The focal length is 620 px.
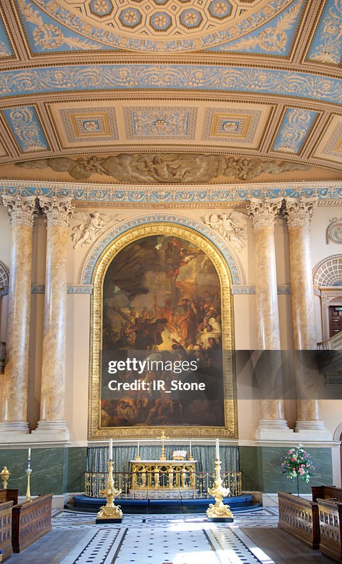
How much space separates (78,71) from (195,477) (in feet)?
37.2

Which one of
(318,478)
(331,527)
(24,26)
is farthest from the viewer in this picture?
(318,478)

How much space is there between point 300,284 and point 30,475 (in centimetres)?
936

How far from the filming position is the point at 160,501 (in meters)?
15.5

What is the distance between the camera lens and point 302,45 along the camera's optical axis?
583 inches

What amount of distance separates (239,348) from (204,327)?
1230 mm

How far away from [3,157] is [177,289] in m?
6.64

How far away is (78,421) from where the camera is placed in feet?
59.6

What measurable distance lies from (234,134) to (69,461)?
10665 mm

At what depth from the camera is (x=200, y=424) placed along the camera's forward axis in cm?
1820

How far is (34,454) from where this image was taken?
671 inches

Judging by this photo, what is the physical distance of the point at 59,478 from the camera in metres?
17.0

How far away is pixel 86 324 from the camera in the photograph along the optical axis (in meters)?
18.8

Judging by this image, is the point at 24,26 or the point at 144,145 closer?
the point at 24,26

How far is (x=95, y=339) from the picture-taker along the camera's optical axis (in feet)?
61.3

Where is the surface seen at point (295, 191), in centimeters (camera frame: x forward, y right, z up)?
(1929, 386, 280)

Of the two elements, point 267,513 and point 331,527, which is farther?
point 267,513

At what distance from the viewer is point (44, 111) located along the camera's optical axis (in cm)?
1720

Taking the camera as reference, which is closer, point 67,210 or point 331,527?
point 331,527

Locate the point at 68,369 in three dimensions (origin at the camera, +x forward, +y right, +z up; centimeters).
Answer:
(1849, -303, -260)

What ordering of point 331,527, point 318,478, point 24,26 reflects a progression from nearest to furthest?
point 331,527, point 24,26, point 318,478

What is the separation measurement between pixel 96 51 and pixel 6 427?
1019cm

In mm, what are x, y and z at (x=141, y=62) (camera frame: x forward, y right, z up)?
(15495, -734, 5493)
